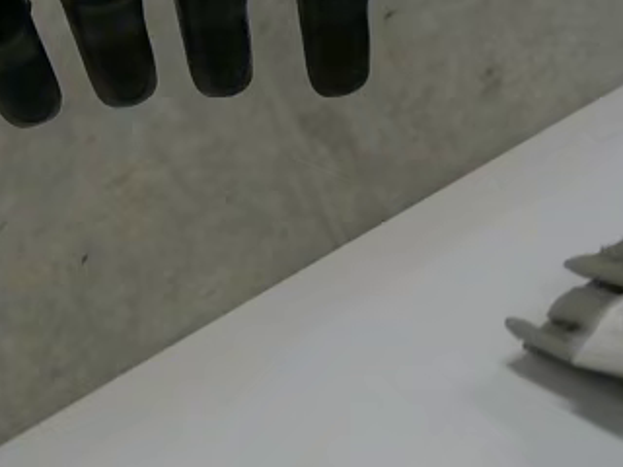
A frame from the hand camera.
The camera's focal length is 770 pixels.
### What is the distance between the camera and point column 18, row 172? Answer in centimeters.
61.7

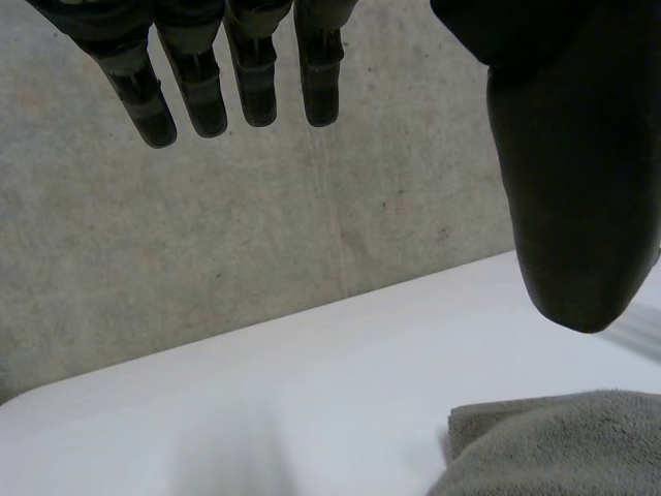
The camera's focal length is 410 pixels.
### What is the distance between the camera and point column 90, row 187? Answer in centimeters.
59.2

